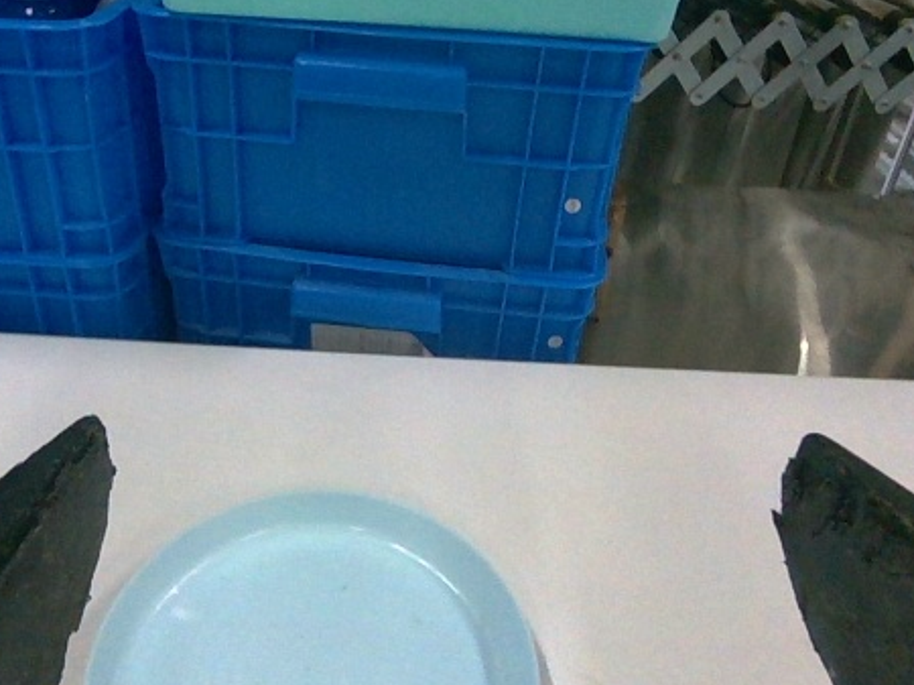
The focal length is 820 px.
pixel of the blue tray = x=315, y=625
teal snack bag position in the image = teal snack bag not found
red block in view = no
